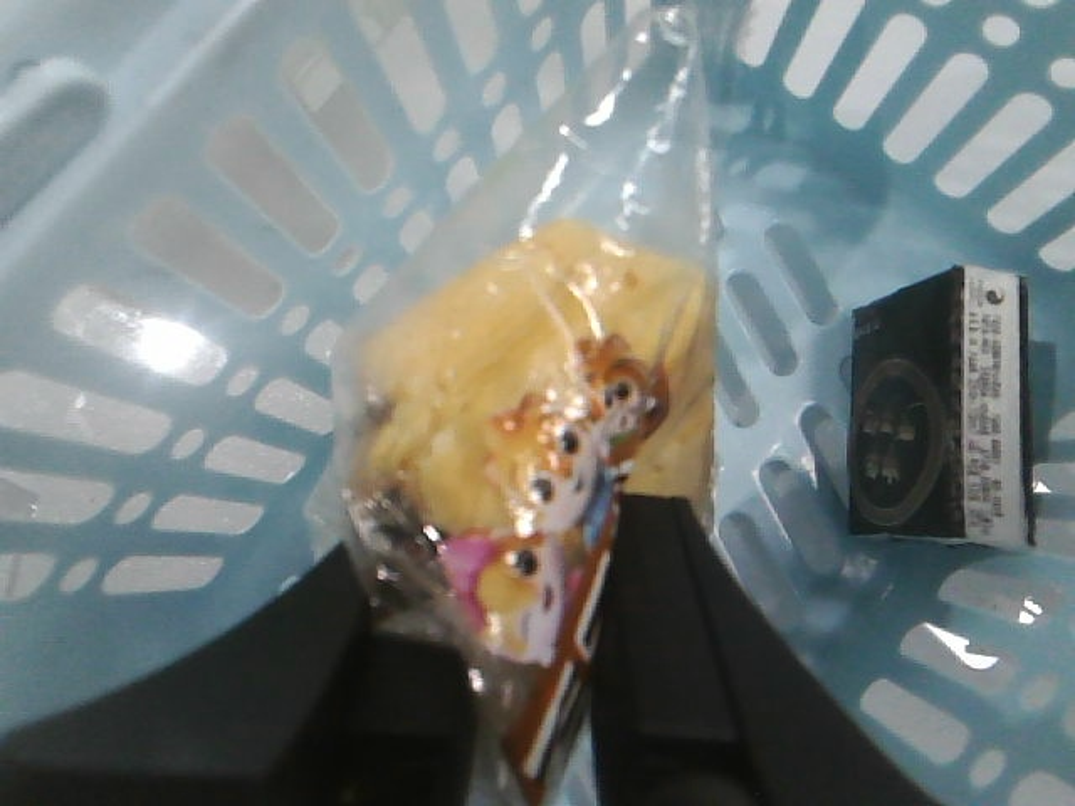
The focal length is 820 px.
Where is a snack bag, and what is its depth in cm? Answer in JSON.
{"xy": [524, 378], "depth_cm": 10.3}
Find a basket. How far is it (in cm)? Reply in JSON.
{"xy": [225, 167], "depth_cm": 15.4}
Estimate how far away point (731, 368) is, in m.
0.281
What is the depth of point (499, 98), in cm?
21.9
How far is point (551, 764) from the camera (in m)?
0.090
